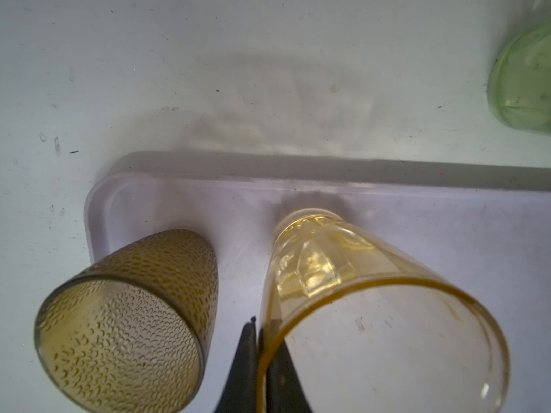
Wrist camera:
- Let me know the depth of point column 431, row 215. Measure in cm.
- 16.2 centimeters
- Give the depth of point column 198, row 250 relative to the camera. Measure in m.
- 0.136 meters
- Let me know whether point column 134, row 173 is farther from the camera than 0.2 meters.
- nope
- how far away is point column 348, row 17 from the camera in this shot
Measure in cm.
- 13.3 centimeters
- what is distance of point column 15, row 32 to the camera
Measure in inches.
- 5.1 inches
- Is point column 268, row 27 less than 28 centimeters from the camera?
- yep
